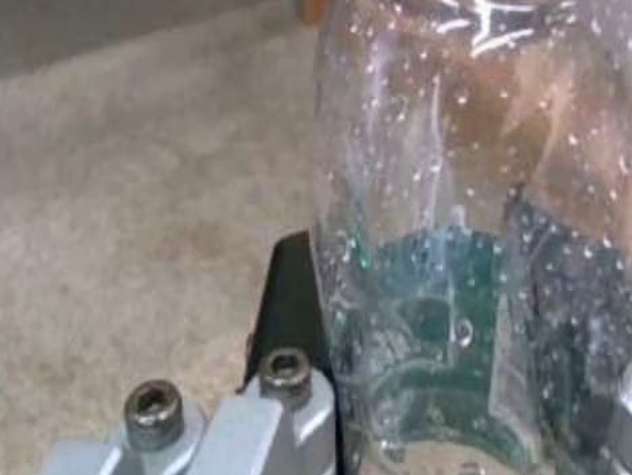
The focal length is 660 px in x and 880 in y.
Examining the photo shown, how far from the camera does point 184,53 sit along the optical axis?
0.664 meters

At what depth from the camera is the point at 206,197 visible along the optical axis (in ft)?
1.740

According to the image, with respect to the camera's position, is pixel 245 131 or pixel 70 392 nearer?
pixel 70 392

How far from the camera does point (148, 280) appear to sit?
0.474m

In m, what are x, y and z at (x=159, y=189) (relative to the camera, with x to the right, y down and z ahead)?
(-0.124, -0.029, 0.536)

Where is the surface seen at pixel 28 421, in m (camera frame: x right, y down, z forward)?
(-0.170, 0.082, 0.405)

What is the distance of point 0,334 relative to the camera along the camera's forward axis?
44.6 cm

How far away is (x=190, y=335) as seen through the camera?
0.445 metres

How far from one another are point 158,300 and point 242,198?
0.324ft

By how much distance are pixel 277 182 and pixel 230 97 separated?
0.112 meters

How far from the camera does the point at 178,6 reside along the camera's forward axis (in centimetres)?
72.8

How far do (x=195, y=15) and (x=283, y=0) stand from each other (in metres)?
0.096

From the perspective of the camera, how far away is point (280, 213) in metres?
0.515

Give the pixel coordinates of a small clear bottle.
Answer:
(486, 198)

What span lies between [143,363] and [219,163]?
16.7cm

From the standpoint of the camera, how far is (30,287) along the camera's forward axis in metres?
0.471

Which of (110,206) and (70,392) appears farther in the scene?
(110,206)
